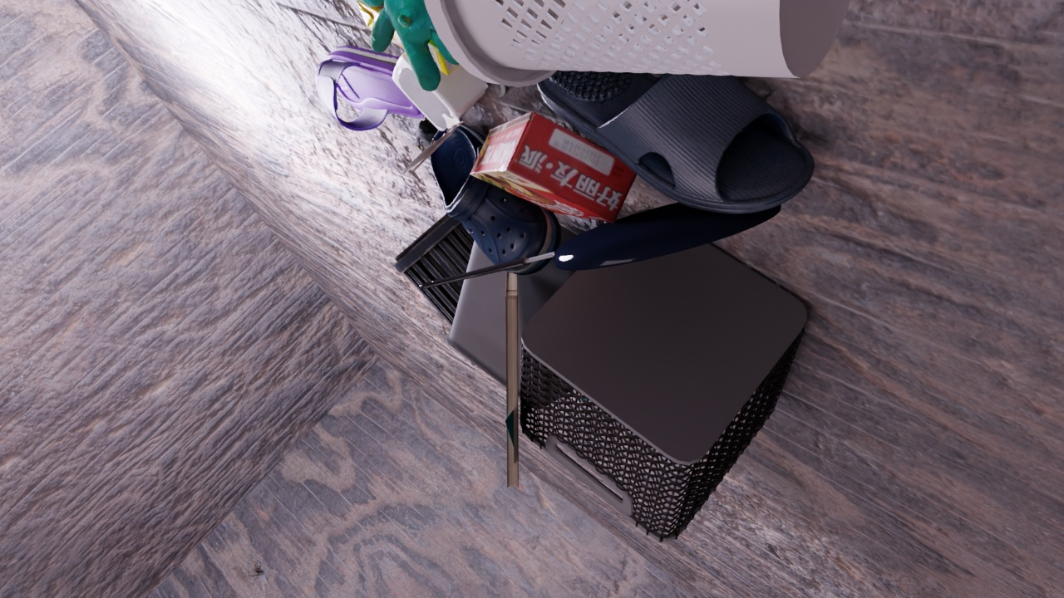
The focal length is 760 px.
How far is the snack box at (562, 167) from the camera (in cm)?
77.8
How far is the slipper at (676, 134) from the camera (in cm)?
61.3
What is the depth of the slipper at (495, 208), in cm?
95.2
